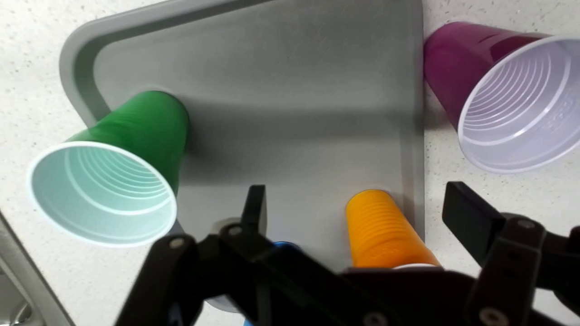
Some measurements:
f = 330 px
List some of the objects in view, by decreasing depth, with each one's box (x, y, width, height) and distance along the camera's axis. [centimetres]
gray tray: [60, 0, 364, 271]; 31.6 cm
orange plastic cup: [346, 189, 94, 79]; 31.4 cm
green plastic cup: [28, 91, 161, 156]; 27.3 cm
purple plastic cup: [424, 22, 156, 151]; 25.5 cm

